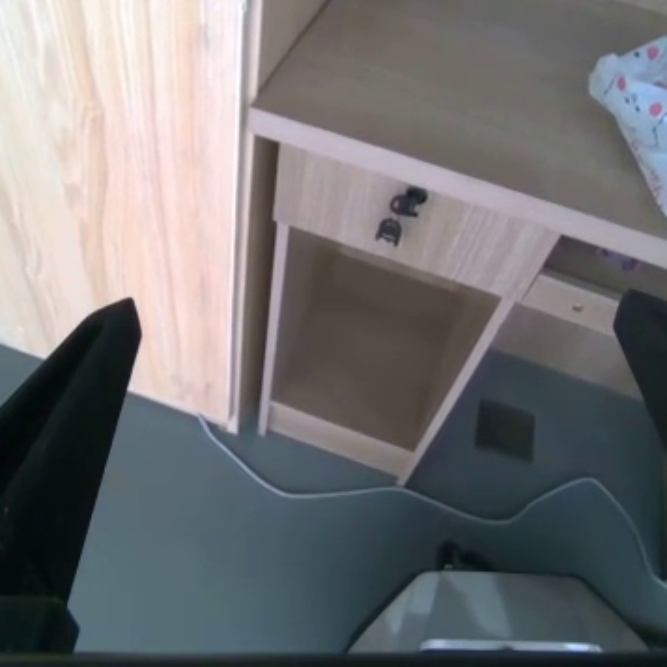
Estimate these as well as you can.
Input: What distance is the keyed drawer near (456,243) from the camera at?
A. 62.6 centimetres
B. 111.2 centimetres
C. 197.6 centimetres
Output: A. 62.6 centimetres
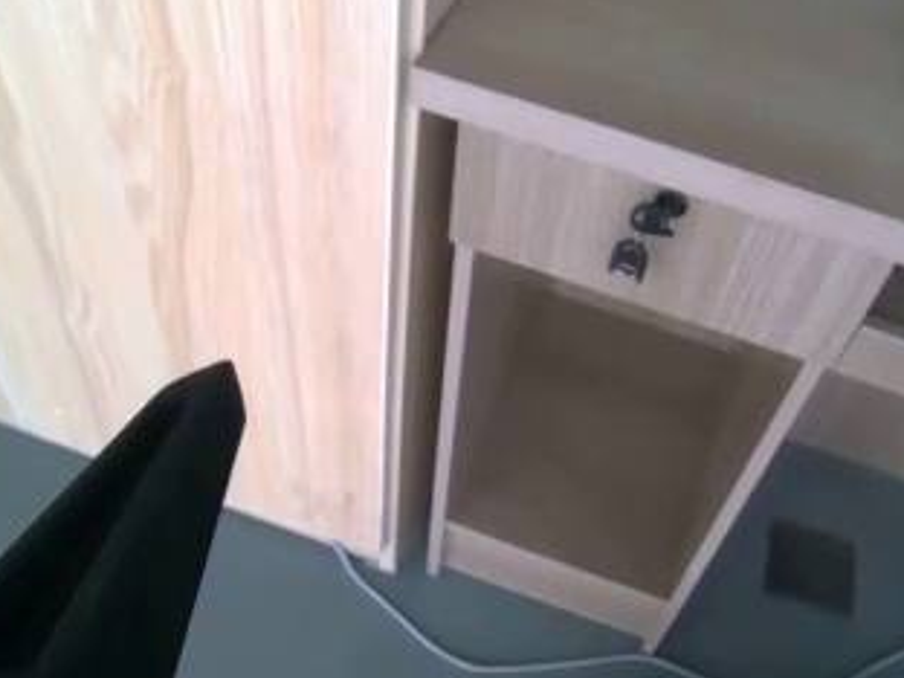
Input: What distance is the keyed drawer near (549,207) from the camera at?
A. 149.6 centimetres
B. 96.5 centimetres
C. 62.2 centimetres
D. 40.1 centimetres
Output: C. 62.2 centimetres
